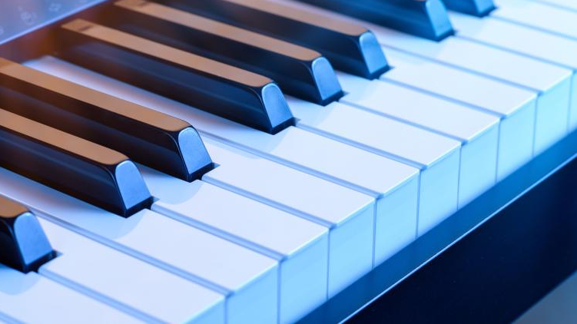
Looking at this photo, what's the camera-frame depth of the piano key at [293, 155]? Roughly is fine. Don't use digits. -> Four hundred twenty-seven millimetres
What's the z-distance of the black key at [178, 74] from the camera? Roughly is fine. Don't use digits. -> Four hundred fifty-seven millimetres
